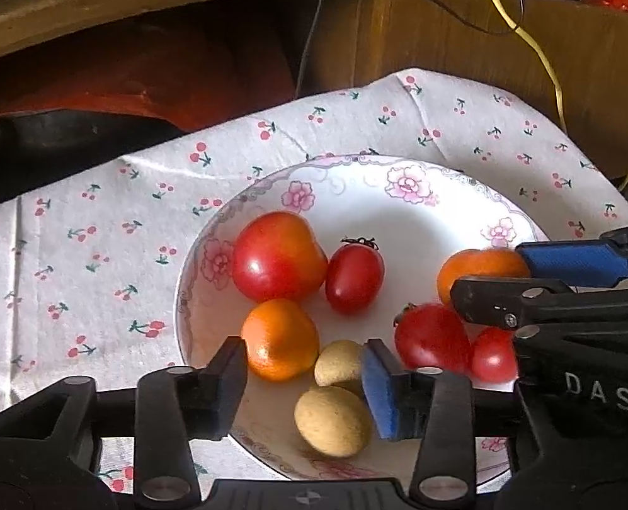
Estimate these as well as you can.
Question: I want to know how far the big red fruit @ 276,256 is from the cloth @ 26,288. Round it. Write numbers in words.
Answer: Fifteen centimetres.

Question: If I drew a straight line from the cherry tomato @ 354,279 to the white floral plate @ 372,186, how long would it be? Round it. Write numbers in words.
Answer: Seven centimetres.

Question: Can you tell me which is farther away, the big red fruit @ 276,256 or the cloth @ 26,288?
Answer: The cloth.

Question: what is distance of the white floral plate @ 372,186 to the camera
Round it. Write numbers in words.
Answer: Twenty-six centimetres.

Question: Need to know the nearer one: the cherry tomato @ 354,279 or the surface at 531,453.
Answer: The surface at 531,453.

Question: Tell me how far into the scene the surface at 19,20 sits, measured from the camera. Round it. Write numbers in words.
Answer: Nineteen centimetres.

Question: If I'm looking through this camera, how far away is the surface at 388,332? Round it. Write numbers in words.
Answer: Twenty-two centimetres.

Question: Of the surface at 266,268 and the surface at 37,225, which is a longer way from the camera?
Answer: The surface at 37,225.

